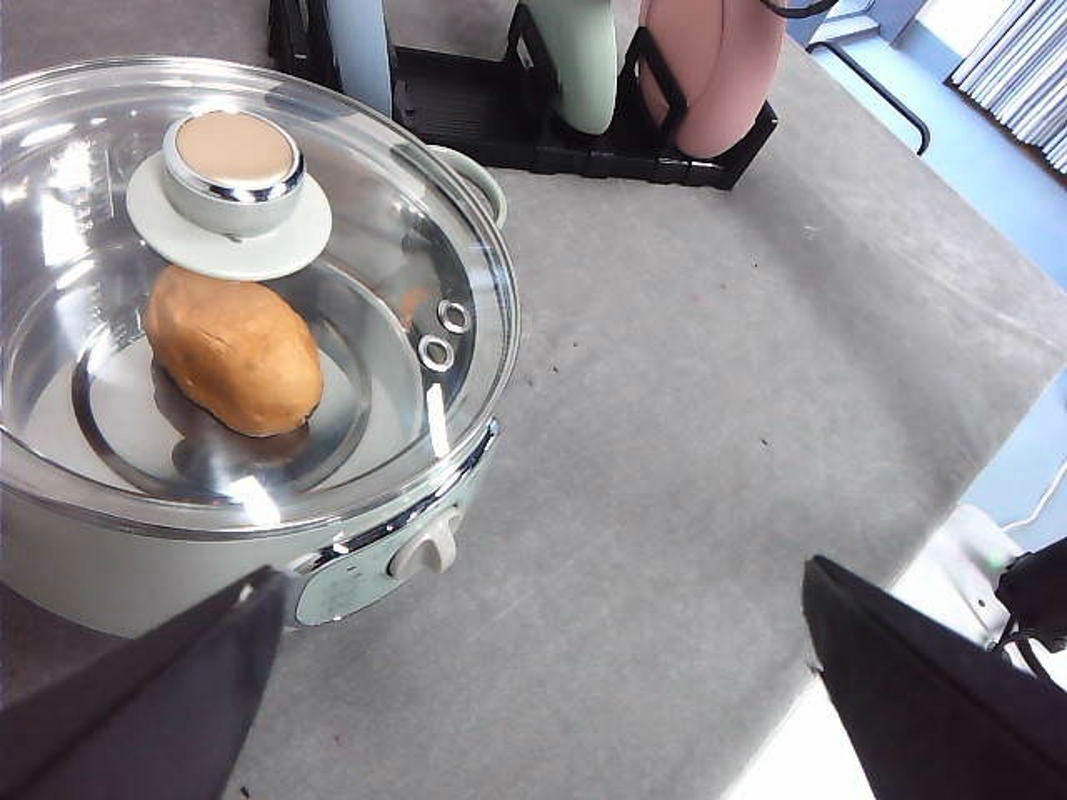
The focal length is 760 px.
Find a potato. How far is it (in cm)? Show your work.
Pixel: (230, 342)
Endpoints: (195, 400), (273, 292)
Size in pixels = sqrt((273 - 195)^2 + (400 - 292)^2) = 133 px
Real size ≈ 6.2 cm
Depth = focal length * real size / size in pixels = 760 * 6.2 / 133 = 35.4 cm
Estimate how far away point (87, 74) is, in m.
0.324
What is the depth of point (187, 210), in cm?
26.7
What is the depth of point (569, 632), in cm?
42.5
